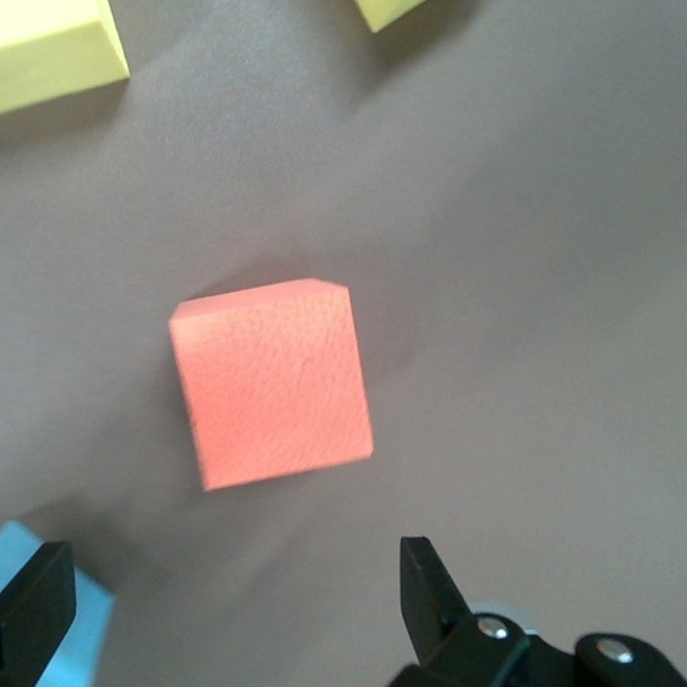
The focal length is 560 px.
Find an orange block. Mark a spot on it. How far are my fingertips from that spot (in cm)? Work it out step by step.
Where the fingertips would meet: at (237, 547), depth ≈ 16.4 cm
Orange block: at (265, 354), depth ≈ 18.8 cm
Ahead = object depth − fingertip depth = 18.8 − 16.4 = 2.4 cm
Right of the fingertips ≈ 0.8 cm
Down from the fingertips ≈ -5.7 cm
Straight-line distance = √(ahead² + right² + down²) = √(2.4² + 0.8² + (-5.7)²) = 6.2 cm
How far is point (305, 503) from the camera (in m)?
0.260
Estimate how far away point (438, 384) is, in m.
0.254
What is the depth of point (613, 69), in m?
0.234
